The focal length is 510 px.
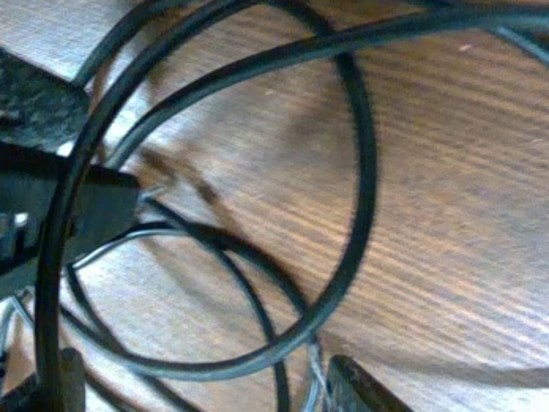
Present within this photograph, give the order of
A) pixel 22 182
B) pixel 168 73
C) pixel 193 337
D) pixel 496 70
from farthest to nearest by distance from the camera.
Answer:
pixel 193 337 > pixel 168 73 > pixel 496 70 > pixel 22 182

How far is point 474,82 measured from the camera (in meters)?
0.106

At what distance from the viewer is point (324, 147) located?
0.405ft

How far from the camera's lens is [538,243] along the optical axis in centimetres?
11.3

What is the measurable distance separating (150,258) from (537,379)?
0.106 meters

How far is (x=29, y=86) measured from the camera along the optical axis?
4.37 inches

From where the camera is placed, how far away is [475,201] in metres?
0.115

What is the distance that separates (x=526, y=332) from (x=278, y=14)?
9.0cm

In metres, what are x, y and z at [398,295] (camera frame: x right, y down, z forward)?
(0.030, 0.022, 0.130)

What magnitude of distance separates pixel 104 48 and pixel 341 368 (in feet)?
0.337

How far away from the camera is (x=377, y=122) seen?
11.6cm

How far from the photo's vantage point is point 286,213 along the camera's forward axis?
0.134 m

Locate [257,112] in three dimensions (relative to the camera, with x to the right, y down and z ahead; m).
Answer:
(-0.004, -0.023, 0.127)

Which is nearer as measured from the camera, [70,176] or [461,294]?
[70,176]

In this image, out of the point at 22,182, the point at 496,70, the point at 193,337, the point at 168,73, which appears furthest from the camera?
the point at 193,337

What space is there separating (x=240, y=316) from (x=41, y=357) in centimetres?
8.0

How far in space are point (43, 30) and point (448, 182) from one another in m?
0.119

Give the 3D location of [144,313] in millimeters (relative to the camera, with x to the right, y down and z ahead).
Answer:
(-44, 36, 169)

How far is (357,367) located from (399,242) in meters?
0.045

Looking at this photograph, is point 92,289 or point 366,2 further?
point 92,289

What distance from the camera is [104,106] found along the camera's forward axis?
9.4 centimetres

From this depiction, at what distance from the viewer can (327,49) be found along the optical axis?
9.3cm

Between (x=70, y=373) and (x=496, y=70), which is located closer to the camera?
(x=70, y=373)
